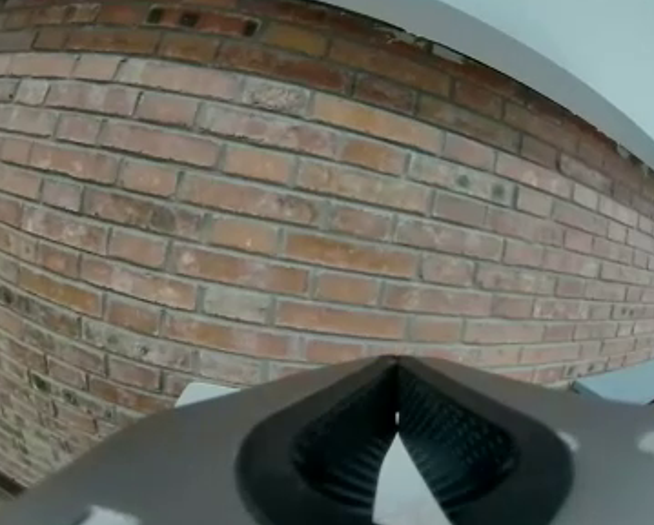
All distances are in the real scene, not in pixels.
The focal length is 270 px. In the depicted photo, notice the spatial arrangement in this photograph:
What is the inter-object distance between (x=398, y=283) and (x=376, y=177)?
7.33 inches

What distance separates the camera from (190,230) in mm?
436

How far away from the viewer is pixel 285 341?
47.6cm

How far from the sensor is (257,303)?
462 mm

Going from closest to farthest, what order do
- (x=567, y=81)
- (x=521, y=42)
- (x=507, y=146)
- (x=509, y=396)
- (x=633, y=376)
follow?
1. (x=509, y=396)
2. (x=521, y=42)
3. (x=567, y=81)
4. (x=507, y=146)
5. (x=633, y=376)

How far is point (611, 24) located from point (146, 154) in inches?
37.60

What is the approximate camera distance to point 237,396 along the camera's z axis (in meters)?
0.076

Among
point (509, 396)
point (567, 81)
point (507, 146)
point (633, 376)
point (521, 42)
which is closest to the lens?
point (509, 396)

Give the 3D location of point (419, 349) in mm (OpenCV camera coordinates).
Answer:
(168, 168, 493)

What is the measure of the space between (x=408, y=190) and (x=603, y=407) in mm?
435

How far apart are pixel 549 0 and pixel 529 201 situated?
1.317 ft

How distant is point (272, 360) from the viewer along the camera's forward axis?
481 millimetres

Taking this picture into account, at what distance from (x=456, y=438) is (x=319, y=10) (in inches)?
22.82

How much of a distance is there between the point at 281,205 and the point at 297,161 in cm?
7.4

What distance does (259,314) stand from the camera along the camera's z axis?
1.527ft

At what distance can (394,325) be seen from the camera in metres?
0.482

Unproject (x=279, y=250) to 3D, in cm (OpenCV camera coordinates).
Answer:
(-7.6, -1.8, 44.8)

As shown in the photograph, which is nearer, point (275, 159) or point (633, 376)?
point (275, 159)

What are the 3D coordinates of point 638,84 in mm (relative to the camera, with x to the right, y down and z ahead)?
(663, -385, 276)

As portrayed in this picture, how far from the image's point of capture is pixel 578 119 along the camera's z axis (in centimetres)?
42.0

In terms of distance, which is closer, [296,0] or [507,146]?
[296,0]

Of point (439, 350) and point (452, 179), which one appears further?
point (439, 350)

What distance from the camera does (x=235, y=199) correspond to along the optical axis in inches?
16.97
